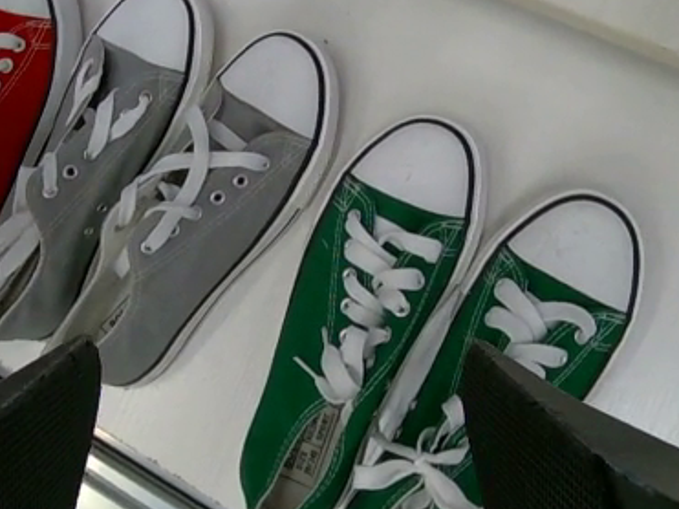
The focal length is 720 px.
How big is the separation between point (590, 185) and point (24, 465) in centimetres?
38.9

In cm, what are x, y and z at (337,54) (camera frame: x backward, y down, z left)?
(-46.8, -13.0, 0.2)

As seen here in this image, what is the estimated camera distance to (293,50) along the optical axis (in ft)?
1.416

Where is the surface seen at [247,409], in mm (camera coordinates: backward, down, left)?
(-452, 99, 59)

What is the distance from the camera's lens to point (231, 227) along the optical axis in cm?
42.1

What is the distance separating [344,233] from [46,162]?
0.588 feet

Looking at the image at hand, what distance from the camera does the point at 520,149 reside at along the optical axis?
442mm

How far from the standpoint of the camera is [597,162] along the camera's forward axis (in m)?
0.434

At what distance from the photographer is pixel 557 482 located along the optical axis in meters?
0.097

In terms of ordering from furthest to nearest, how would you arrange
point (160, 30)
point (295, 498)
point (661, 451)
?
point (160, 30) > point (295, 498) > point (661, 451)

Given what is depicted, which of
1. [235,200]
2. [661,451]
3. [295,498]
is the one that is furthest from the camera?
[235,200]

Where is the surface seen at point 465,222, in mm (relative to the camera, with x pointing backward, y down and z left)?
(-406, -18, -70)

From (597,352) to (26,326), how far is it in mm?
331

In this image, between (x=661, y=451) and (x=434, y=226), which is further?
(x=434, y=226)

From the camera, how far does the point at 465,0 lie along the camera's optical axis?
45.7 cm

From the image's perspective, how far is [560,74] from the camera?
44.3 cm

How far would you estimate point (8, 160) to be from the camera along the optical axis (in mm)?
459

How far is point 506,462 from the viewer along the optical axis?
0.119m

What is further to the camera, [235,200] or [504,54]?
[504,54]

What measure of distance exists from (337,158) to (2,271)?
0.215 metres

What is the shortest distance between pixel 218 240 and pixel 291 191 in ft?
0.176

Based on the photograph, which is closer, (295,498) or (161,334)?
(295,498)

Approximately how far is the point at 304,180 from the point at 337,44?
9.8 centimetres
